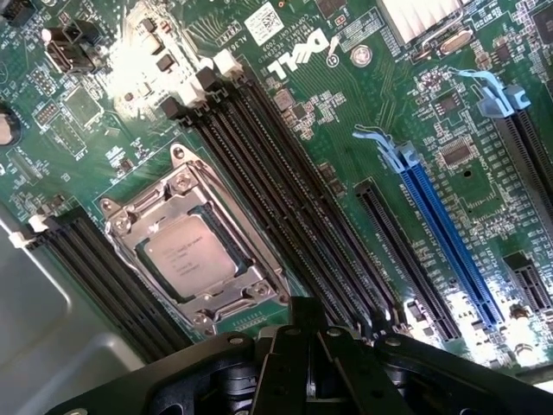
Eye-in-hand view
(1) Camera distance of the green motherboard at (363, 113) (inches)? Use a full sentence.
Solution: In camera coordinates, the green motherboard at (363, 113) has a depth of 5.6 inches.
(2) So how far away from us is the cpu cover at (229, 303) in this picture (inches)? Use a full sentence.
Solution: In this image, the depth of the cpu cover at (229, 303) is roughly 7.4 inches.
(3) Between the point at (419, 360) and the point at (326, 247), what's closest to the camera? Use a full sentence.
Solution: Of the two, the point at (419, 360) and the point at (326, 247), the one nearest the camera is the point at (419, 360).
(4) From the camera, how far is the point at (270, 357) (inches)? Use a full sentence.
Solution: The camera sees the point at (270, 357) at a depth of 3.6 inches.
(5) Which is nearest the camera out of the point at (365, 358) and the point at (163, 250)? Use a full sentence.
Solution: Of the point at (365, 358) and the point at (163, 250), the camera is closer to the point at (365, 358).
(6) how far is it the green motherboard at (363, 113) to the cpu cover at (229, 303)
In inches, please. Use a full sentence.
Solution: The green motherboard at (363, 113) and the cpu cover at (229, 303) sit about 4.7 inches from each other.
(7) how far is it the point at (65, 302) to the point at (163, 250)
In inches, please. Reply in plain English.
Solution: Straight-line distance, the point at (65, 302) to the point at (163, 250): 3.3 inches.
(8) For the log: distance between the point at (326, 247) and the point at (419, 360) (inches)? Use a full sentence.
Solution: The distance separating the point at (326, 247) and the point at (419, 360) is roughly 3.0 inches.
